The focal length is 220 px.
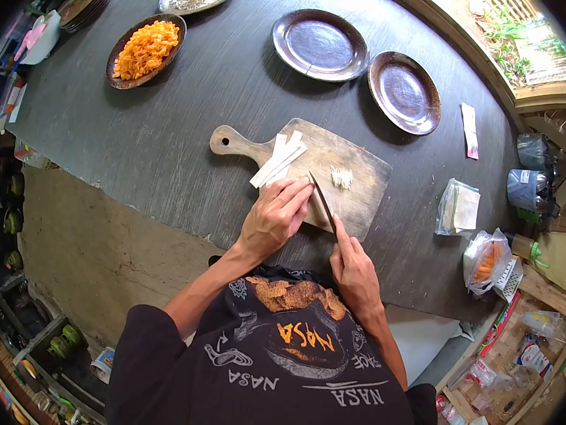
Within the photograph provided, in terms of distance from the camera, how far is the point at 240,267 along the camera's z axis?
0.34 metres

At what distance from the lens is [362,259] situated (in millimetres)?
326

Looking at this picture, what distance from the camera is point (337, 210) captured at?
0.38 m

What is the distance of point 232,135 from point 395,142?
31.5 cm

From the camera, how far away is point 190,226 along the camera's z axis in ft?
1.20

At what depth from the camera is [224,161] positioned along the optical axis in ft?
1.17

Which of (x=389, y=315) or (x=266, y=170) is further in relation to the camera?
(x=389, y=315)

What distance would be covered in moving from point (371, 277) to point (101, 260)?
192.9 centimetres

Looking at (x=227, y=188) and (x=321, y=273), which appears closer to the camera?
(x=227, y=188)

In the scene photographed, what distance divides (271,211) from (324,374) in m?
0.22

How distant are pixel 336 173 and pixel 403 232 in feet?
0.68

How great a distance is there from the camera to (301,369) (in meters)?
0.17

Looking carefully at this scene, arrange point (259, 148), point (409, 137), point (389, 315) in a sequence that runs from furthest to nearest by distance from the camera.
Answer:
point (389, 315), point (409, 137), point (259, 148)

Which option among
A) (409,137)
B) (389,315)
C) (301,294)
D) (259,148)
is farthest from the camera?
(389,315)

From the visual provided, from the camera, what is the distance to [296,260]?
1.301ft

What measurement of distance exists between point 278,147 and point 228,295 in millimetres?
244

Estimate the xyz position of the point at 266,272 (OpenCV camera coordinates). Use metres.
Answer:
(-0.030, 0.109, 0.385)

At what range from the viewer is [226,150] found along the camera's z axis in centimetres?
33.8

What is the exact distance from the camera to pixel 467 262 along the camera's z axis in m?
0.44

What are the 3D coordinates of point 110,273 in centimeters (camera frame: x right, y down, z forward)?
(-142.7, 48.8, 132.7)

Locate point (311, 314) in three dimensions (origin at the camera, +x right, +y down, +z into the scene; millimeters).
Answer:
(37, 130, 254)

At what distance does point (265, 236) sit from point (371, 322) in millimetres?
233

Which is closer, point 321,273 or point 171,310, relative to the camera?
point 171,310
